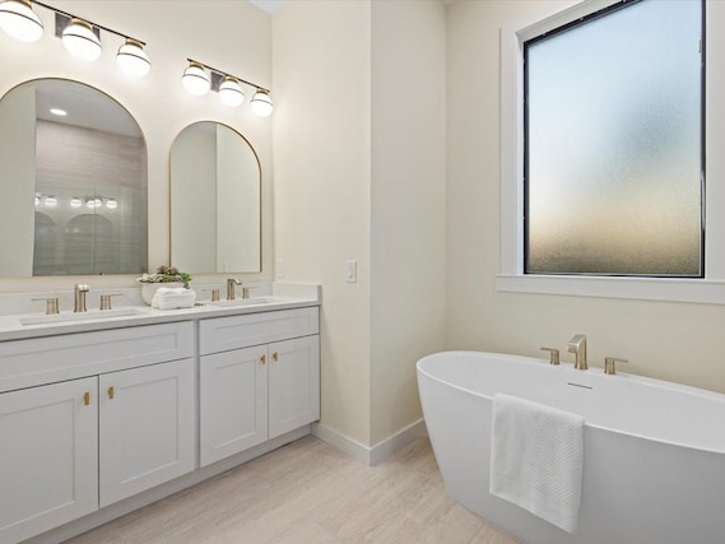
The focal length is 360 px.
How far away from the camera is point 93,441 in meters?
1.52

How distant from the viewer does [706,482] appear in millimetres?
981

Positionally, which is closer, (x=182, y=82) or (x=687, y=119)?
(x=687, y=119)

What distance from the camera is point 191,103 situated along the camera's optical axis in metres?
2.36

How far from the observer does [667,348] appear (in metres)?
1.65

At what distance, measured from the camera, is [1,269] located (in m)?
1.75

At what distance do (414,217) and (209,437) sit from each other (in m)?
1.68

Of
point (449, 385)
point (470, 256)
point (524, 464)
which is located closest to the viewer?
point (524, 464)

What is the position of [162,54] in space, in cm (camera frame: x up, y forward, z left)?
(132, 223, 121)

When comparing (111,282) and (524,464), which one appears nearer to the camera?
(524,464)

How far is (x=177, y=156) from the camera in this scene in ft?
7.56

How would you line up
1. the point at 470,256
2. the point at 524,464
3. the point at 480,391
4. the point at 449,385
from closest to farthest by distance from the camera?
the point at 524,464, the point at 449,385, the point at 480,391, the point at 470,256

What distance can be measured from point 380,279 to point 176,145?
1.53m

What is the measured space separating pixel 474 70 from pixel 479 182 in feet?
2.41

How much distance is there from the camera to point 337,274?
2237mm

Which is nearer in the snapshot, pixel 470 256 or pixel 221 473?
pixel 221 473

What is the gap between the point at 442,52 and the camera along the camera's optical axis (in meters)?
2.46

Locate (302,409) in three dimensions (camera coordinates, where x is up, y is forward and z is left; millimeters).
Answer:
(-863, 2280, 372)

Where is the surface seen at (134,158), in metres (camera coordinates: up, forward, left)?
(0.65, 2.13, 1.31)

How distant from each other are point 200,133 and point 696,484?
2.88 m

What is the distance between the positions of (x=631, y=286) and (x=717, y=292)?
0.31 meters

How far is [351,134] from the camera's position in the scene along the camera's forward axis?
2128 millimetres

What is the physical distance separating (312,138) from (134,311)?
1459 millimetres
